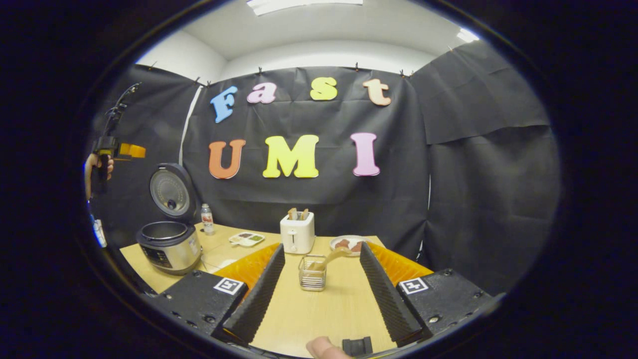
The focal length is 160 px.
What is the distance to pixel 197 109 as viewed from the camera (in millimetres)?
942

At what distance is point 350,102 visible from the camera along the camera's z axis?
979mm

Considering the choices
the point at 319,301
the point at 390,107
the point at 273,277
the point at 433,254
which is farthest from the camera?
the point at 390,107

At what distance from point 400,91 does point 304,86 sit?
0.736m

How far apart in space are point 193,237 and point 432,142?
1.387 m

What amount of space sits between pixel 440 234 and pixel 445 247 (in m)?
0.107

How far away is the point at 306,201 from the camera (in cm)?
96.1

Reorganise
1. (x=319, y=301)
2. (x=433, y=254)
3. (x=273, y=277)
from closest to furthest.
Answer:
(x=273, y=277)
(x=319, y=301)
(x=433, y=254)

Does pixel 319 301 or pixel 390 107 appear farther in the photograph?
pixel 390 107

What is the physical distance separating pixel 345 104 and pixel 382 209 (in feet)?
2.726

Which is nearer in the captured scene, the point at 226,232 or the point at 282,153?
the point at 226,232

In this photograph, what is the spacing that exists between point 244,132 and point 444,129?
1348 mm

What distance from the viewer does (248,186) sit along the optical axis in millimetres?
977

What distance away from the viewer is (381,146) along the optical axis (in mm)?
925

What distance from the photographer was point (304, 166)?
0.986 m

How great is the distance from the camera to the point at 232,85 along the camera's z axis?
0.979 metres

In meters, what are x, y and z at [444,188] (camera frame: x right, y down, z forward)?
(0.759, 0.041, 0.761)

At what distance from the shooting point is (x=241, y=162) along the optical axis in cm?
98.3

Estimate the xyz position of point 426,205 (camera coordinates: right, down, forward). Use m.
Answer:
(0.710, 0.178, 0.895)

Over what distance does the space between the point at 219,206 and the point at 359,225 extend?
3.171 feet

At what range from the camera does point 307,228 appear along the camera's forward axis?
63.9 cm

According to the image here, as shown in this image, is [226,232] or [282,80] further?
[282,80]

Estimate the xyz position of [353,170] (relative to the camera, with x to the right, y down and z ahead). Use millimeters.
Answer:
(194, -78, 943)
